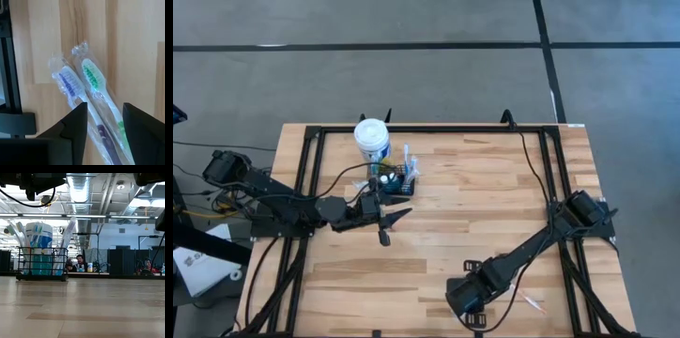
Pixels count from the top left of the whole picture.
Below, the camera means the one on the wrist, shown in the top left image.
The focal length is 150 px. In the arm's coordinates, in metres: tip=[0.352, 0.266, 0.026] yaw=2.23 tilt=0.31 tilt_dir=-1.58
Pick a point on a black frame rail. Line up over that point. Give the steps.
Black frame rail: pixel (8, 78)
Going straight down, the gripper lands at: (110, 97)
Offset right in the image: about -0.113 m
Offset up in the image: about 0.014 m
Image right, in the arm's axes = (cos(yaw), sin(yaw)) = (cos(2.23), sin(2.23)) = (-0.612, 0.790)
Image up, in the arm's axes = (-sin(yaw), cos(yaw)) = (-0.790, -0.612)
Move = offset right * image right + offset up * image up = -0.113 * (-0.612, 0.790) + 0.014 * (-0.790, -0.612) = (0.058, -0.098) m
Goal = tip + move = (0.352, 0.266) + (0.058, -0.098) = (0.410, 0.168) m
Distance to move = sqrt(0.058^2 + (-0.098)^2) = 0.114 m
Already lined up (within 0.02 m)? 0.114 >= 0.02, so no
